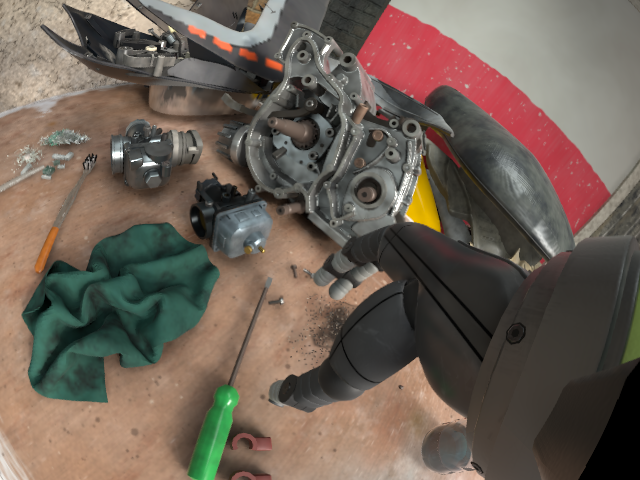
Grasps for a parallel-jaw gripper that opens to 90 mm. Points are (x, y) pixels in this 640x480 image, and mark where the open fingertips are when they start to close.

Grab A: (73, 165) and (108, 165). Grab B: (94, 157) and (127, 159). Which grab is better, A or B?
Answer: A

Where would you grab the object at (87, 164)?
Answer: [[79, 164], [101, 167]]

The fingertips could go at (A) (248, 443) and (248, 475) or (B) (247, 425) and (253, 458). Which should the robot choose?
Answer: B

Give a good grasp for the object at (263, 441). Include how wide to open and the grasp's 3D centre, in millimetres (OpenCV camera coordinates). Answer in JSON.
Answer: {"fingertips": [[220, 441], [276, 441]], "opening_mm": 45, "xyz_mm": [-54, 154, 161]}

